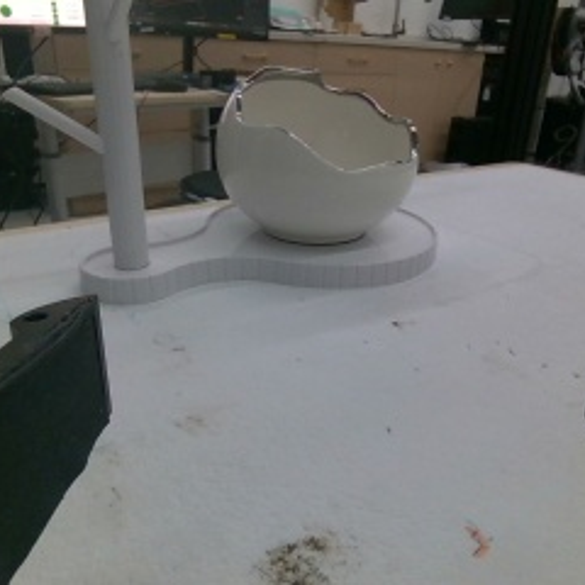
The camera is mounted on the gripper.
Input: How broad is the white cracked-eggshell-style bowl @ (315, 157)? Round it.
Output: Something like 12 cm.
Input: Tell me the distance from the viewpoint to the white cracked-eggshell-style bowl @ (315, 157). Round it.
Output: Its depth is about 30 cm.
